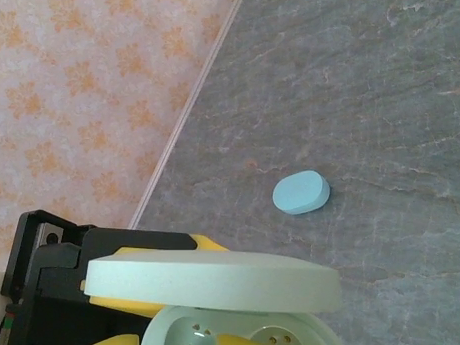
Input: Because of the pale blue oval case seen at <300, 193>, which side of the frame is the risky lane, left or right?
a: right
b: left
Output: a
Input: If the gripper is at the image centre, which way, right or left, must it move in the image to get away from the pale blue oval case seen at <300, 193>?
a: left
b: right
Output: a
